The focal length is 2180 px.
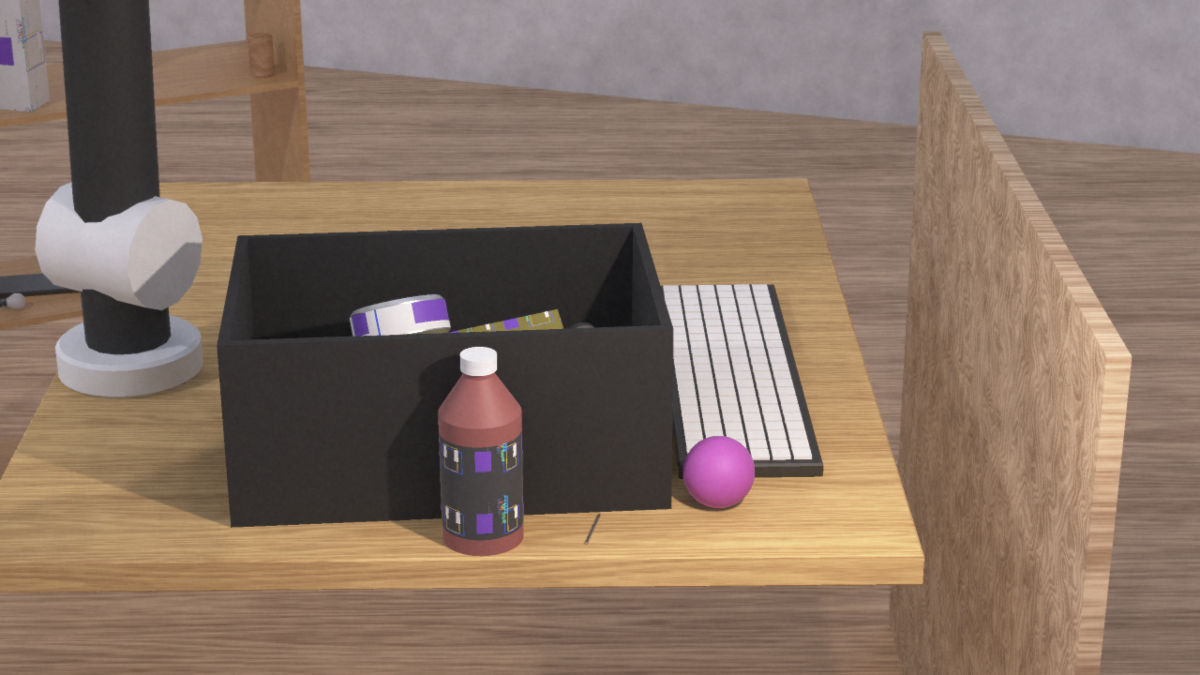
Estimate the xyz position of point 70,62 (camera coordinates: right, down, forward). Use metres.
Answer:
(-0.491, -0.255, 2.027)

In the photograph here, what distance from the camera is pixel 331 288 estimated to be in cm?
206.2

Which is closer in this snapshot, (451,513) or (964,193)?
(451,513)

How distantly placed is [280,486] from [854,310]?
225.8 centimetres

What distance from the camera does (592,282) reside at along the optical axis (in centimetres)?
208.2

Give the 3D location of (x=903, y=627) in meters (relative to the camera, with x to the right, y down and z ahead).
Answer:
(0.395, 0.378, 2.844)

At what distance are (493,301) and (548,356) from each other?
10.16 inches

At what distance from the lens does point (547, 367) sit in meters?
1.84

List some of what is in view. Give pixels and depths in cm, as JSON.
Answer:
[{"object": "can", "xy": [402, 317], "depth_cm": 187.9}, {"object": "bottle", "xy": [481, 460], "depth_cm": 179.0}]

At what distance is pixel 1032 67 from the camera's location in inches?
191.57

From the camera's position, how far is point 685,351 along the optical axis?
7.137 ft

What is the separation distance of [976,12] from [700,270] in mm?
2624

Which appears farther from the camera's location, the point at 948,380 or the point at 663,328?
the point at 948,380

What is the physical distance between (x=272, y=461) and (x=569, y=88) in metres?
3.48

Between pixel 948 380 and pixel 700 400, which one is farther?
pixel 948 380

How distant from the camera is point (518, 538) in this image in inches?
72.45

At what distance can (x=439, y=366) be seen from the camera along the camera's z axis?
6.002ft

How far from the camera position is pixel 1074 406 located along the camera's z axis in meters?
1.86
